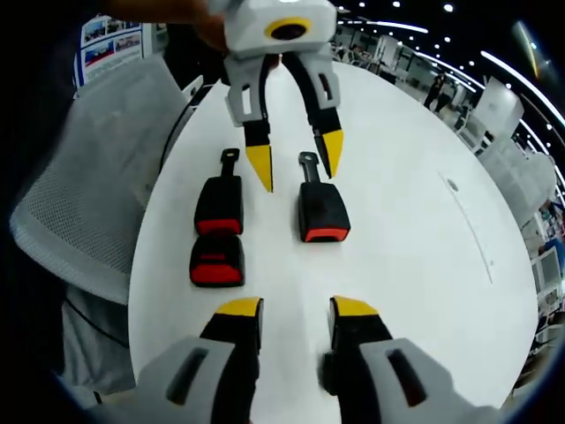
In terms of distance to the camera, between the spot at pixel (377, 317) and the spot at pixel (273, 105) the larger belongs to the spot at pixel (273, 105).
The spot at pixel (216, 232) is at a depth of 17.1 centimetres.
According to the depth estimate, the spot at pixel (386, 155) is 32.8 centimetres from the camera.
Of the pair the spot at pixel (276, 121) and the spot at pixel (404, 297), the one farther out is the spot at pixel (276, 121).
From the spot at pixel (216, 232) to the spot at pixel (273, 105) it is 36.3 centimetres.
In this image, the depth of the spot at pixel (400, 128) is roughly 43.8 centimetres.
